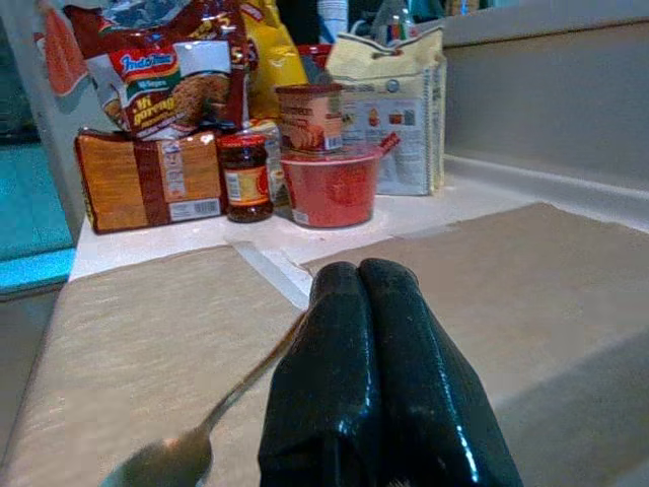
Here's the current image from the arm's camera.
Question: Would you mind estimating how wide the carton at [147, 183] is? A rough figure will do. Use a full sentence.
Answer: From the image, the width of the carton at [147, 183] is estimated at 104 millimeters.

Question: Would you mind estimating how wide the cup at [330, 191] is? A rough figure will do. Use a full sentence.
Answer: From the image, the width of the cup at [330, 191] is estimated at 104 millimeters.

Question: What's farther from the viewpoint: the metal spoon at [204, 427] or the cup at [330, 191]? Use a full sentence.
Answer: Given the metal spoon at [204, 427] and the cup at [330, 191], the farther one from the lens is the cup.

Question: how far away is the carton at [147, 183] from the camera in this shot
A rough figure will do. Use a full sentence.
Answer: Seen from the camera, the carton at [147, 183] lies at a depth of 501 millimeters.

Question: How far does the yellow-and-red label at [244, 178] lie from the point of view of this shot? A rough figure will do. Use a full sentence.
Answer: The yellow-and-red label at [244, 178] sits 503 millimeters from the camera.

